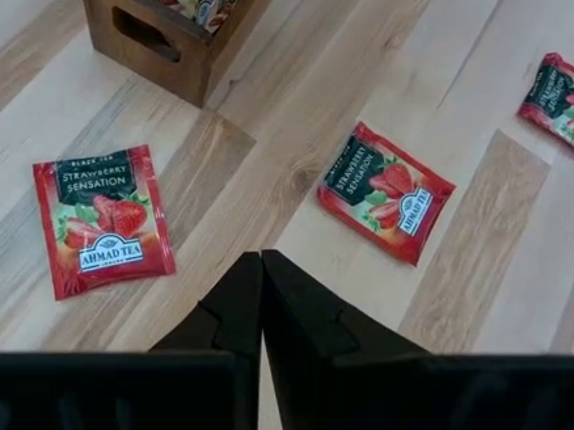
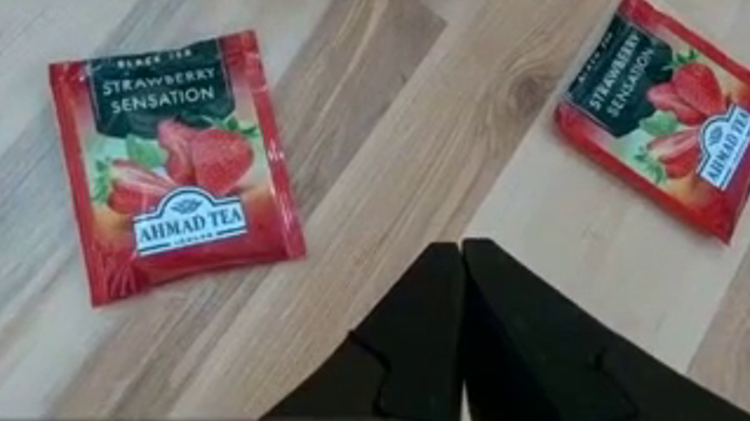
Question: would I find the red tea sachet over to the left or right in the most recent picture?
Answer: left

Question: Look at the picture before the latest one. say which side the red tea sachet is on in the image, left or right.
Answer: left

